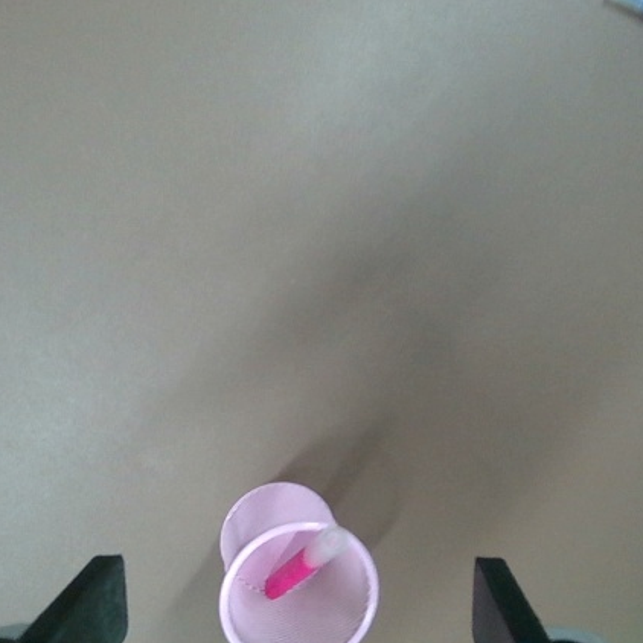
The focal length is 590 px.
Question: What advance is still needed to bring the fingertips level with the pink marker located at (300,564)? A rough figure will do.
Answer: 18 centimeters

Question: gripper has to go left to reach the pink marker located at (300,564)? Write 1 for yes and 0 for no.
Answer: 1

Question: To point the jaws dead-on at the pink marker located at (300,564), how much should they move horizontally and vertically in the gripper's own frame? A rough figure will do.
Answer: left by 1 centimeter; down by 7 centimeters

